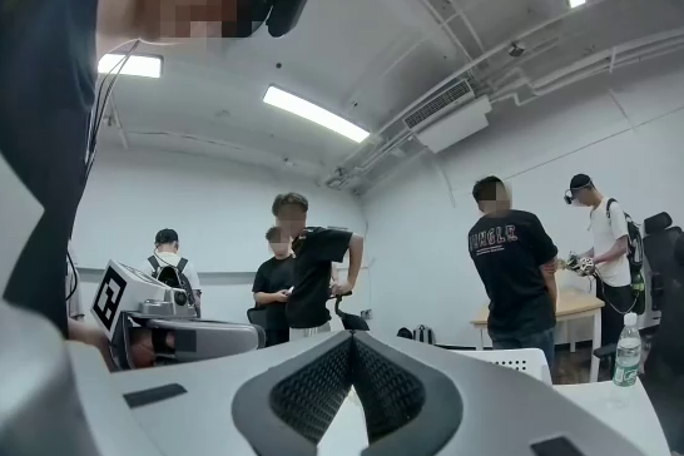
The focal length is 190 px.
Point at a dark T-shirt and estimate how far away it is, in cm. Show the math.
Pixel: (317, 248)
Opposite edges: (299, 328), (325, 228)
Size in pixels = √((325 − 299)² + (328 − 228)²) = 103 px
Actual size ≈ 64.7 cm
Distance from the camera = focal length × actual size / size in pixels = 190 × 64.7 / 103 = 119.3 cm
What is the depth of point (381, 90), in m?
2.11
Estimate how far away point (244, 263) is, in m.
2.25
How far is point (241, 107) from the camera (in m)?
1.84
